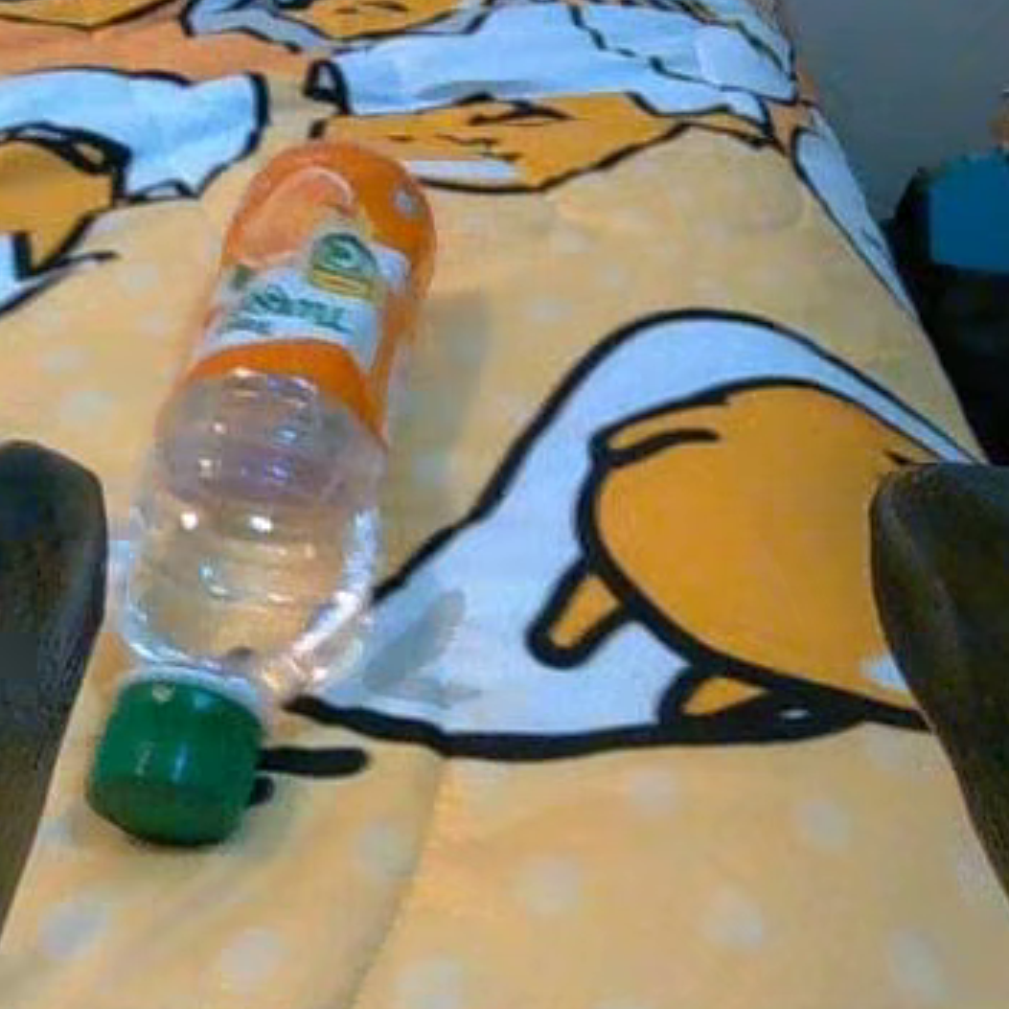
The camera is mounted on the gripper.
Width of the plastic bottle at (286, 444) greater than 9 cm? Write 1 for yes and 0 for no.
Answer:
0
